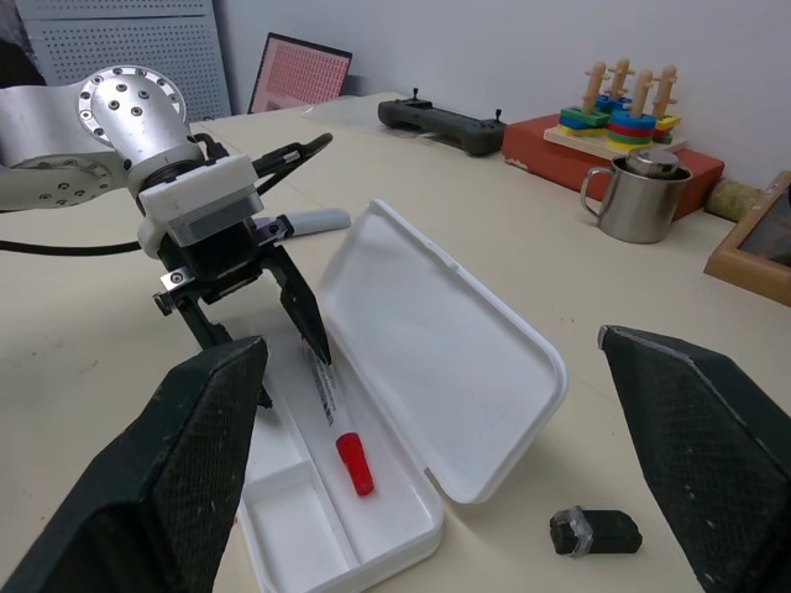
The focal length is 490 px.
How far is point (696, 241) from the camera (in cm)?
50.9
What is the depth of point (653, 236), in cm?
49.4
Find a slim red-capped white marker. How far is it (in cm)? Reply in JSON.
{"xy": [339, 419], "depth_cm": 28.5}
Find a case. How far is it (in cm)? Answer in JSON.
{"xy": [451, 383], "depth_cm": 24.8}
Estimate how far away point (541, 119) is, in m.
0.67
